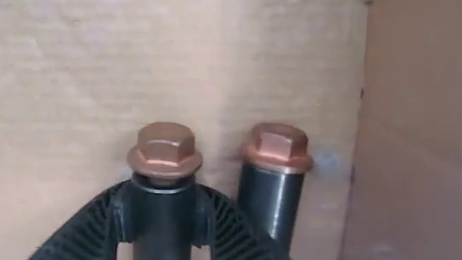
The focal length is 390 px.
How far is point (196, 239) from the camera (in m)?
0.12
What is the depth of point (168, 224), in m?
0.11
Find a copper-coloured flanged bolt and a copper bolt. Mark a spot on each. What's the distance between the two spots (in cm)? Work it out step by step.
Copper-coloured flanged bolt: pixel (164, 154), depth ≈ 10.6 cm
Copper bolt: pixel (276, 146), depth ≈ 11.3 cm
Difference in the image plane ≈ 3.2 cm
Depth difference = 11.3 − 10.6 = 0.7 cm
Distance = √(difference in the image plane² + depth difference²) = √(3.2² + 0.7²) = 3.3 cm
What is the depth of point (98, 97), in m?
0.13
